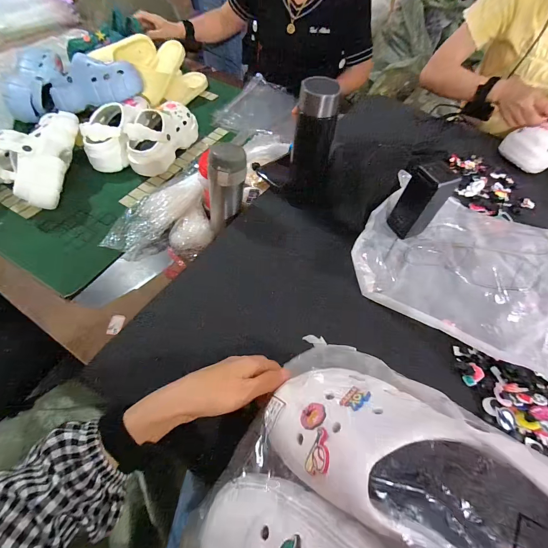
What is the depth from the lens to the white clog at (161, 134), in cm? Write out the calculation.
Opposite edges: (131, 167), (189, 110)
Actual span across the line of sight ≈ 21.9 cm
Span in pixels = √((189 − 131)² + (167 − 110)²) = 81 px
Focal length ≈ 280 px
Depth = focal length × actual span ÷ span in pixels = 280 × 21.9 ÷ 81 = 75.7 cm
